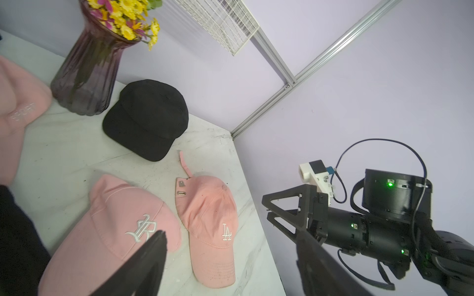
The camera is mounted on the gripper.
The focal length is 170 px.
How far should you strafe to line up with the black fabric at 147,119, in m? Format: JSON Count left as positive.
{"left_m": 0.238}
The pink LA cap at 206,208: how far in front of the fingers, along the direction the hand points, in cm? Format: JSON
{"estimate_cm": 25.5}
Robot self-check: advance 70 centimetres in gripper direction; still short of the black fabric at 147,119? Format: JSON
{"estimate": false}
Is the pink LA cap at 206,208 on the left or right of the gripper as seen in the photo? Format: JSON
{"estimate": "left"}
